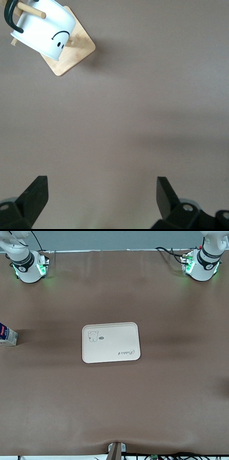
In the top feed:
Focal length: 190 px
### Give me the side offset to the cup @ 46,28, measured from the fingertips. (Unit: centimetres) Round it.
Roughly 10 centimetres left.

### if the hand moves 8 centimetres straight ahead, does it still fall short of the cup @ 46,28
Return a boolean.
true

